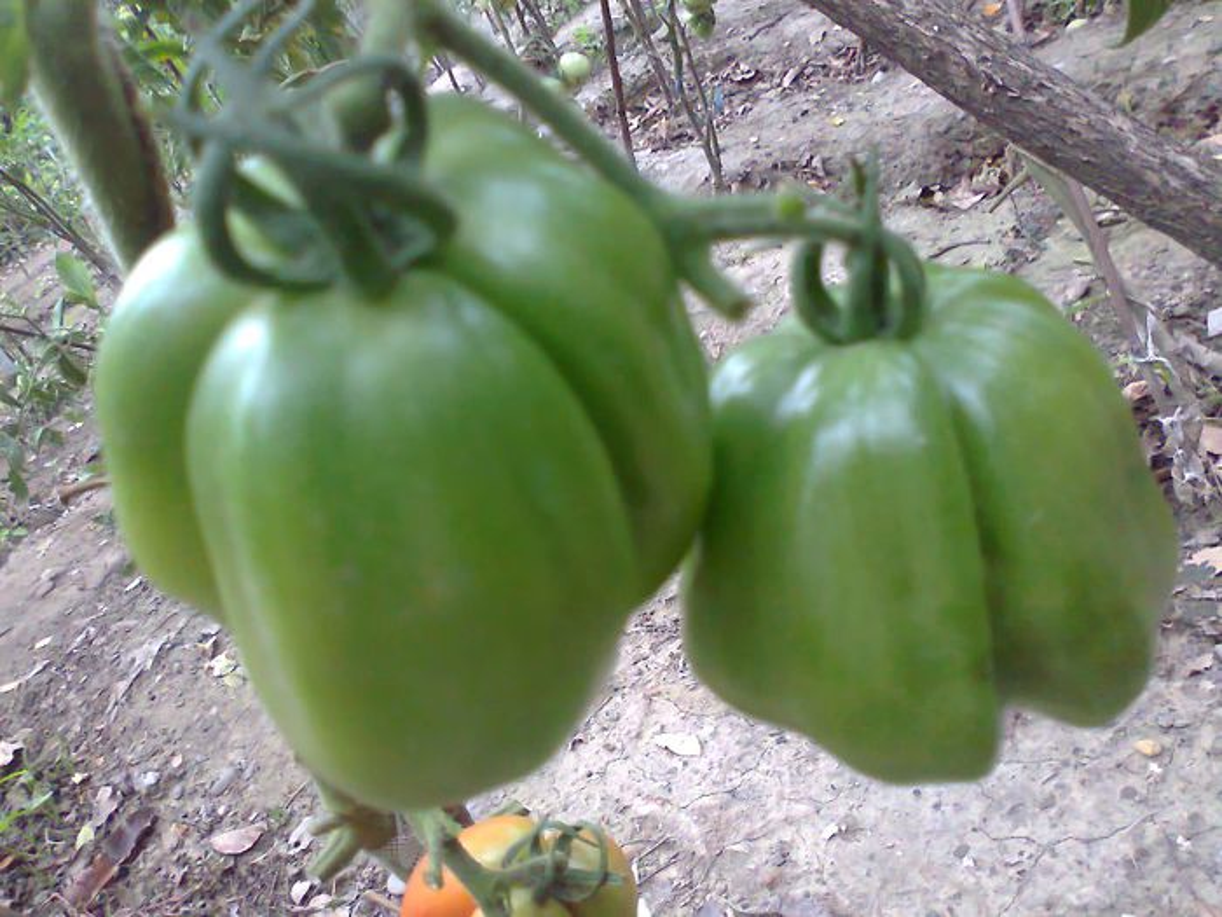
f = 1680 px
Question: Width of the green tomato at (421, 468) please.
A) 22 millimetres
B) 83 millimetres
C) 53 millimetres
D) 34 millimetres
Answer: B) 83 millimetres

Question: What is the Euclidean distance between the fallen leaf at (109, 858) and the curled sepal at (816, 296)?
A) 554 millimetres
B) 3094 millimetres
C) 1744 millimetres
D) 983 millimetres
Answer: A) 554 millimetres

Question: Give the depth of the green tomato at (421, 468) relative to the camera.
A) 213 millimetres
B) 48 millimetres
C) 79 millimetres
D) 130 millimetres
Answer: A) 213 millimetres

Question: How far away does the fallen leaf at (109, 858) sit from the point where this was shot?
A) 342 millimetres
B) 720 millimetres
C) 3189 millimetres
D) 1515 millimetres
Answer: B) 720 millimetres

